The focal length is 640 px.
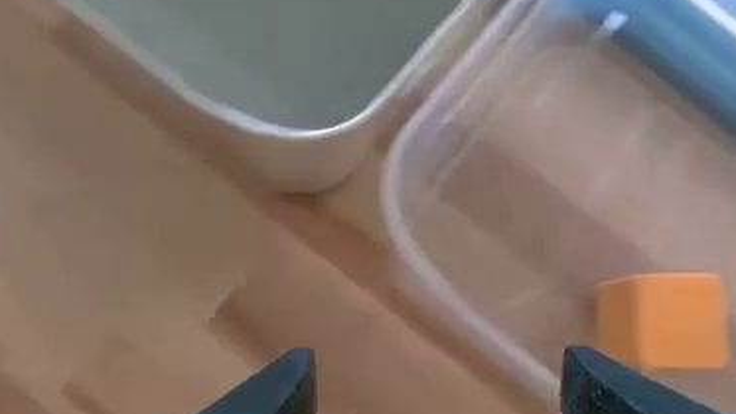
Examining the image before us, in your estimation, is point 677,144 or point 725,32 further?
point 677,144

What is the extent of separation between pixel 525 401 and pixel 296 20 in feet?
0.54

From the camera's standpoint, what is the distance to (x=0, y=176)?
227 millimetres

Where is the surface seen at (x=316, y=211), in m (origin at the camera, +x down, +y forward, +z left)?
(0.002, 0.235, 0.018)

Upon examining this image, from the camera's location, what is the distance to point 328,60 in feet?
0.81

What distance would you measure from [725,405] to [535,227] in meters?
0.10

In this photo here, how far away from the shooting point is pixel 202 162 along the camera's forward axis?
235mm

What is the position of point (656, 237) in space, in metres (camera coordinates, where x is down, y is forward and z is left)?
(0.012, 0.241, -0.110)

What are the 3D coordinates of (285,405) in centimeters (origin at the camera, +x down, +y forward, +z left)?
(2.5, 8.0, 1.1)

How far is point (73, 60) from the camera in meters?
0.24

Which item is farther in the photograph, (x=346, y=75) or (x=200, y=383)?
(x=346, y=75)

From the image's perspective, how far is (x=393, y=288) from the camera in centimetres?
23.0

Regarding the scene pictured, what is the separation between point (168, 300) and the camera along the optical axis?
0.725 feet

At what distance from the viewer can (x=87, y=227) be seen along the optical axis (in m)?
0.23

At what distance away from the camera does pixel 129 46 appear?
0.24 m

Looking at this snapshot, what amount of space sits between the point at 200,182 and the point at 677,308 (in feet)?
0.55

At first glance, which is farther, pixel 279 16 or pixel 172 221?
pixel 279 16

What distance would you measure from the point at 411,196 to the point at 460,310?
46 mm

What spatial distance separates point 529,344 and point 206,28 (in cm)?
16.8

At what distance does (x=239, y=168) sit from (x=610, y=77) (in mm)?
147

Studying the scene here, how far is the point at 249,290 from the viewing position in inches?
8.84
